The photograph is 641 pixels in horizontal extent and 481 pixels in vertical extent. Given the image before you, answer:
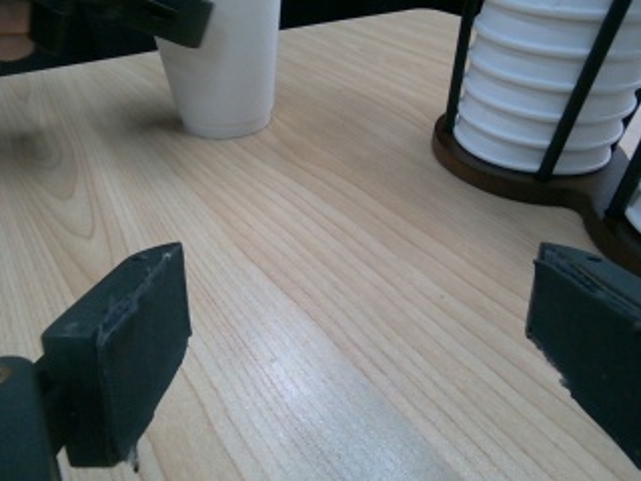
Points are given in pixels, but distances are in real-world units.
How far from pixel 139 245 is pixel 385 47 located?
34.3cm

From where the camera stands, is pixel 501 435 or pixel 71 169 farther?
pixel 71 169

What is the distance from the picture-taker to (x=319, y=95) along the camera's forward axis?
33.4cm

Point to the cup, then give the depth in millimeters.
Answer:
(221, 71), 249 millimeters

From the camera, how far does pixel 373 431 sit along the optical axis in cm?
13.1

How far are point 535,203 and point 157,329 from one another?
0.207 meters

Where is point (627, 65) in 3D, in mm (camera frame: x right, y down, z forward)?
(135, -77, 190)

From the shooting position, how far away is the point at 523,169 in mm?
225

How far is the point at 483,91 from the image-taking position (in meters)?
0.223

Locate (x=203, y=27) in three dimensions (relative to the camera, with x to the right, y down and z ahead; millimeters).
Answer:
(-60, -108, 220)

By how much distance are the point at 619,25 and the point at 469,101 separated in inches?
2.94

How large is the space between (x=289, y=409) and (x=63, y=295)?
0.340 feet

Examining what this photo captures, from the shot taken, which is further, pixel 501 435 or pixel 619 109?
pixel 619 109

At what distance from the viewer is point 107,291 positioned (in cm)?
7.3

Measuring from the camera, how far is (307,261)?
7.44 inches

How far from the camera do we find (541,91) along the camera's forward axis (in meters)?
0.202

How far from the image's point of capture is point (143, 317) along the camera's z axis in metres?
0.073

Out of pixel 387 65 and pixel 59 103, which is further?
pixel 387 65
